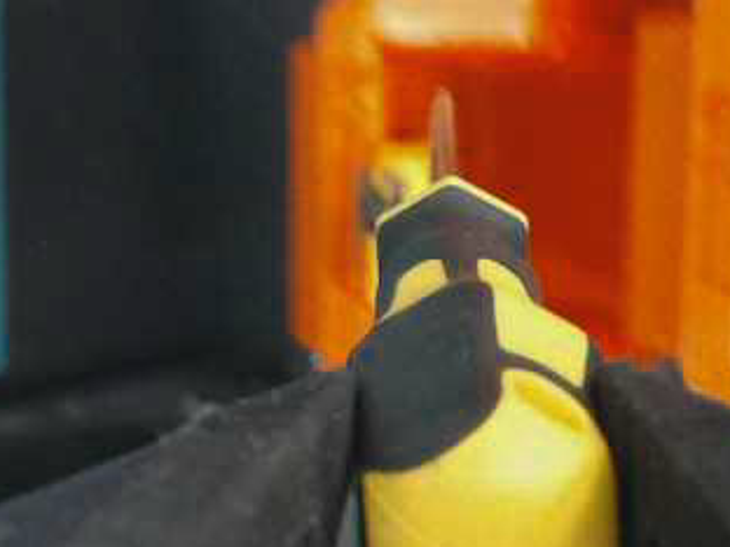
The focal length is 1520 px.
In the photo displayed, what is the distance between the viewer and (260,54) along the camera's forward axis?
64.6 centimetres

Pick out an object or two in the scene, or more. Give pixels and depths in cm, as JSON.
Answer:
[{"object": "rack", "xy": [717, 192], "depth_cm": 36.1}]

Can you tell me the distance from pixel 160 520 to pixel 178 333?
50.8 centimetres

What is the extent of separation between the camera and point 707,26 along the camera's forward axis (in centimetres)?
35.9

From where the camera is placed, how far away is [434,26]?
0.396 m

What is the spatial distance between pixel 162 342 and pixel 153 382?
26mm

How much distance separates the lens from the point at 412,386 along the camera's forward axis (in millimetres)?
141

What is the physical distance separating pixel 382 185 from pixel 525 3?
0.205ft

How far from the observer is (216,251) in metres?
0.618

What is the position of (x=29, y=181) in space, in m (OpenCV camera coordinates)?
(-0.112, -0.031, 0.516)

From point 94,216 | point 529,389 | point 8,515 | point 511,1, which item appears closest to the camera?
point 8,515

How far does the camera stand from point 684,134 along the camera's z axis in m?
0.368

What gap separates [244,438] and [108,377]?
451mm

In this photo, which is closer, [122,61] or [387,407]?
[387,407]

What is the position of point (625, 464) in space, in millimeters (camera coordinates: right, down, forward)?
(24, 17, 138)

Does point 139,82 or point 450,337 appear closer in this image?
point 450,337

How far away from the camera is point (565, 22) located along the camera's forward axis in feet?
1.392

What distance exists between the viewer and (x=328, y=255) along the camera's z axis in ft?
1.312
